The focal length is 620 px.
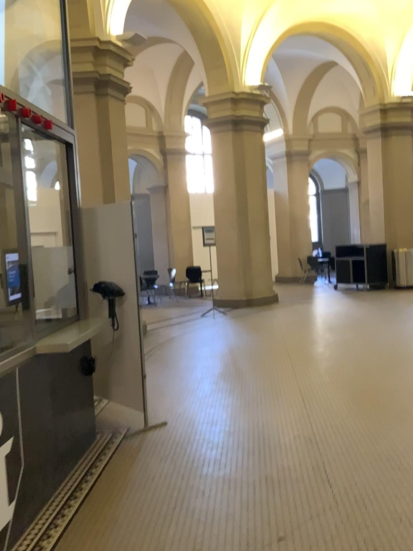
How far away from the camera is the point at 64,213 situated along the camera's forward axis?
16.3 ft

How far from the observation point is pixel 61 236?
16.0ft

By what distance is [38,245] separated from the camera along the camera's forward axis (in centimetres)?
418

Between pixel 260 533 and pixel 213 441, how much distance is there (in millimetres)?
1510

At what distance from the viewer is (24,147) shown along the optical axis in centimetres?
377

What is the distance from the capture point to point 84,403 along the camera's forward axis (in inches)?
190

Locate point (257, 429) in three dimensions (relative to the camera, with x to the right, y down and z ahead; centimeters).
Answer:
(41, 124, 498)

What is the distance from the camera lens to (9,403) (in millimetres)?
3327

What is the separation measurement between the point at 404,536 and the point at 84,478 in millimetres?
2118

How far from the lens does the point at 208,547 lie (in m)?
3.20

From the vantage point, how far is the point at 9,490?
3.36 meters

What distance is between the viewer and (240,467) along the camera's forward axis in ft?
13.9

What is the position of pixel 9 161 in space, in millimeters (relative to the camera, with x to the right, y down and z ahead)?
(-1179, -682, 3715)

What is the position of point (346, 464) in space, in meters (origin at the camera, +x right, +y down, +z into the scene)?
(0.94, 1.27, 4.15)

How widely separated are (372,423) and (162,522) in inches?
82.9
